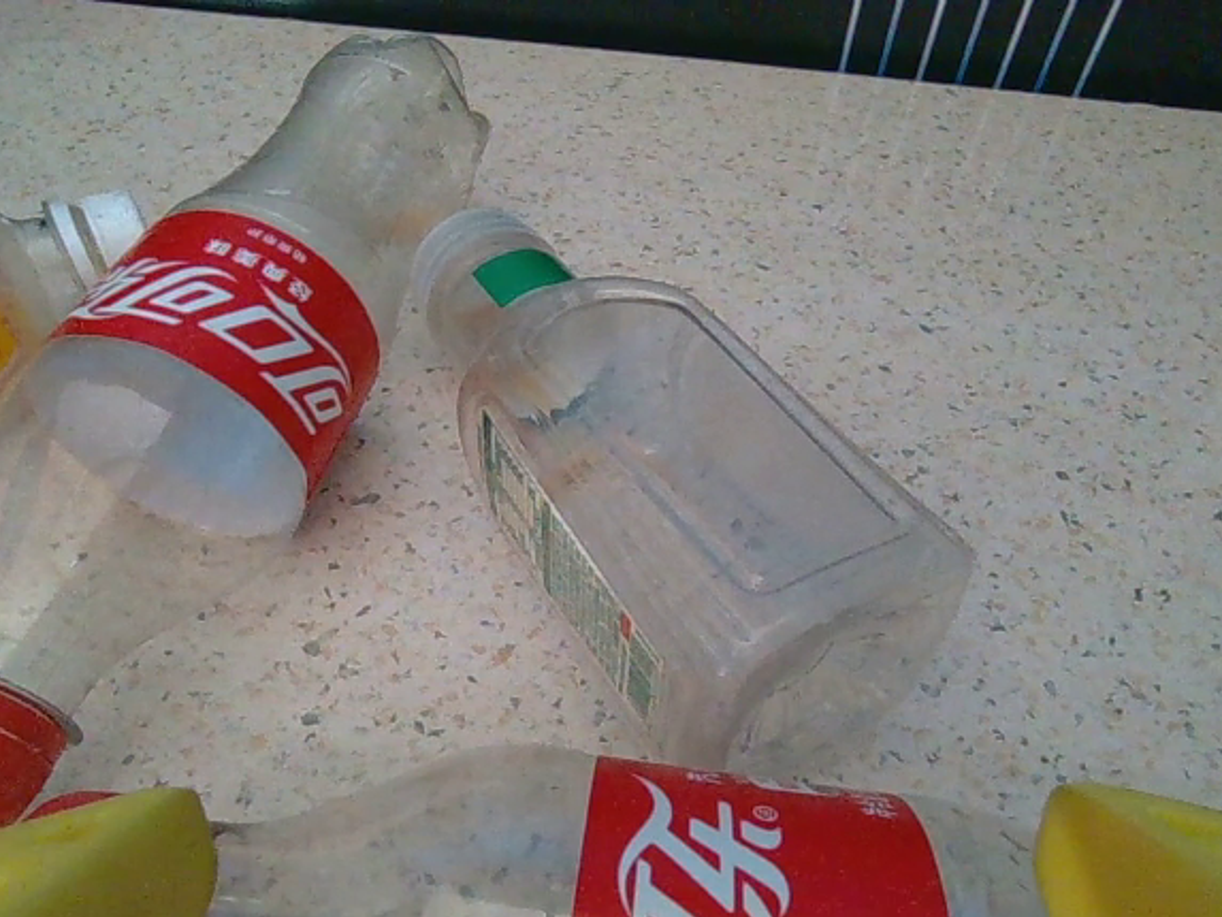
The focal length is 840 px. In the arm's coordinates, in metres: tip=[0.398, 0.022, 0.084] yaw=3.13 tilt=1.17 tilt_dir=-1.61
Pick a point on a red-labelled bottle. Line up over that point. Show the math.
Red-labelled bottle: at (777, 907)
Spot straight below the gripper: (615, 868)
Gap right in the image ≈ 0.020 m
Gap up in the image ≈ -0.005 m
Image right, in the arm's axes = (cos(yaw), sin(yaw)) = (cos(3.13), sin(3.13)) = (-1.000, 0.012)
Image up, in the arm's axes = (-sin(yaw), cos(yaw)) = (-0.012, -1.000)
Move = gap right × image right + gap up × image up = 0.020 × (-1.000, 0.012) + (-0.005) × (-0.012, -1.000) = (-0.020, 0.005) m
Goal = tip + move = (0.398, 0.022) + (-0.020, 0.005) = (0.378, 0.027) m
Length of the move = √((-0.020)² + 0.005²) = 0.021 m
Lined up before the move (within 0.02 m)? 0.021 ≥ 0.02, so no
